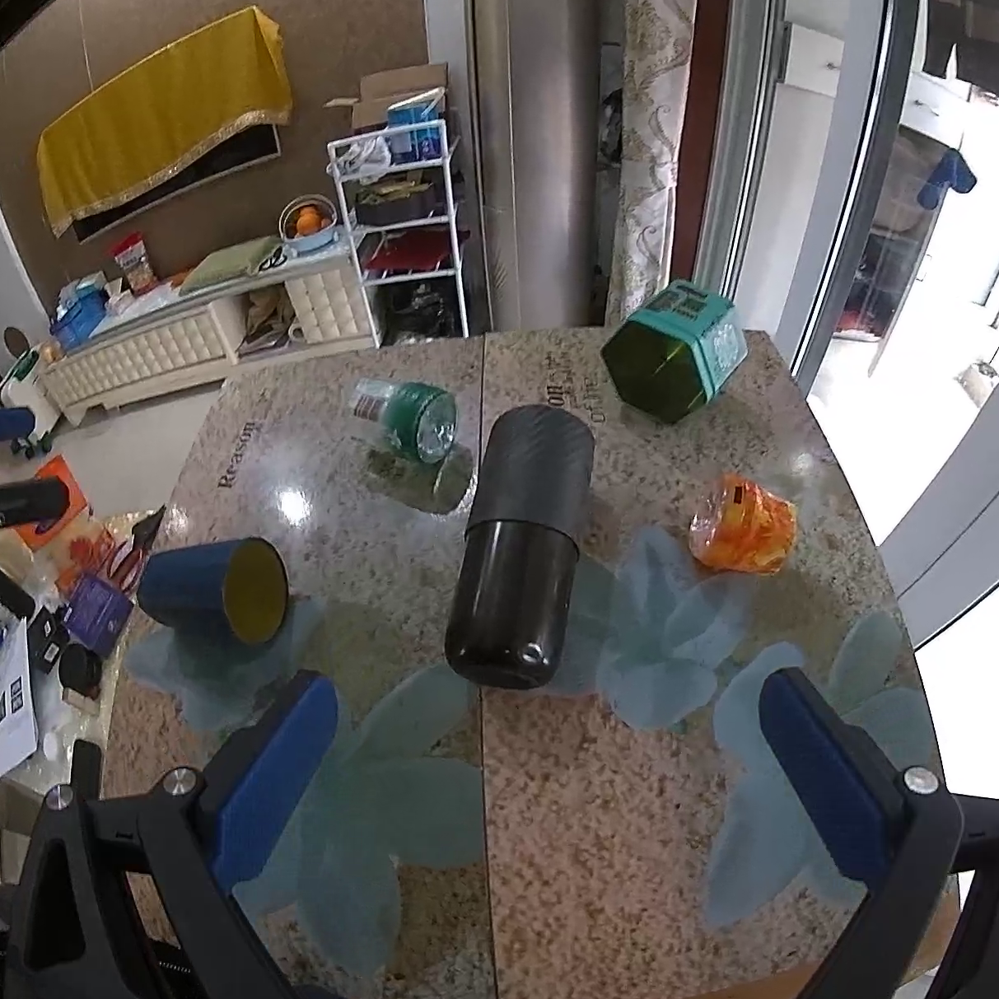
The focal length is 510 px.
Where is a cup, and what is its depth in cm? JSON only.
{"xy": [228, 590], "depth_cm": 27.5}
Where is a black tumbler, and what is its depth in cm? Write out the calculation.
Pixel: (530, 501)
Edge pixels: (466, 535), (577, 558)
Apparent span = sqrt((577 - 466)^2 + (558 - 535)^2) = 113 px
Actual span ≈ 6.8 cm
Distance from the camera = focal length * actual span / apparent span = 510 * 6.8 / 113 = 30.7 cm
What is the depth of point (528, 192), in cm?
116.9
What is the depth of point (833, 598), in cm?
34.0
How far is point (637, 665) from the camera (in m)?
0.318
